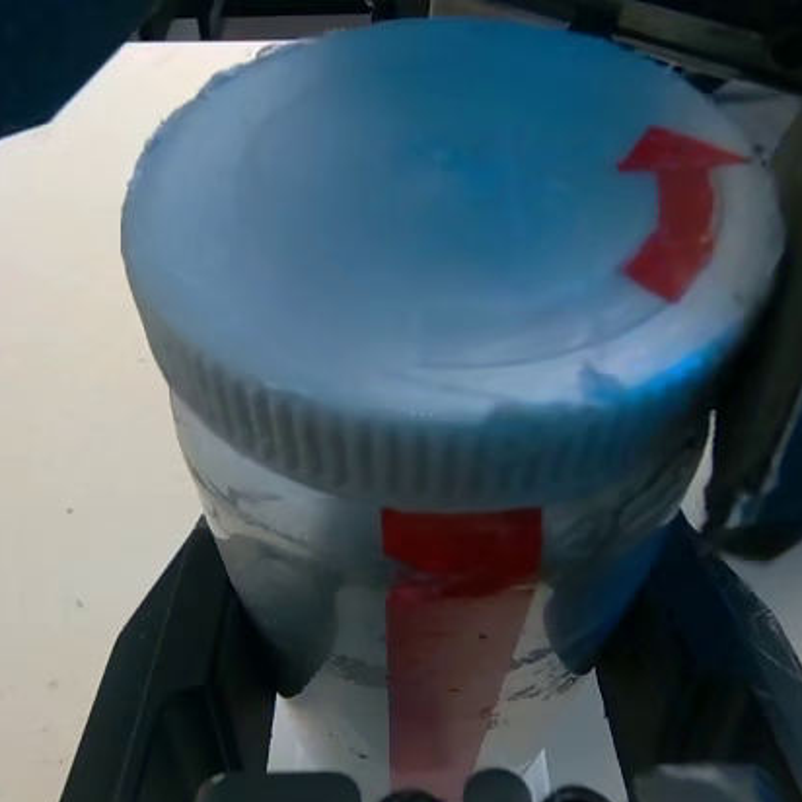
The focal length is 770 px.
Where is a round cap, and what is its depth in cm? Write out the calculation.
Pixel: (450, 261)
Opposite edges: (127, 263), (775, 263)
Size in the image = 775 − 127 = 648 px
Actual size ≈ 5.2 cm
Depth = focal length × actual size / size in the image = 770 × 5.2 / 648 = 6.2 cm
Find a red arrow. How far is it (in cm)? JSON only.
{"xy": [674, 254], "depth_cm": 6.1}
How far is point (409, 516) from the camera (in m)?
0.06
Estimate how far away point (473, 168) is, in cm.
6.7
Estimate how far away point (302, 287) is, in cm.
6.1
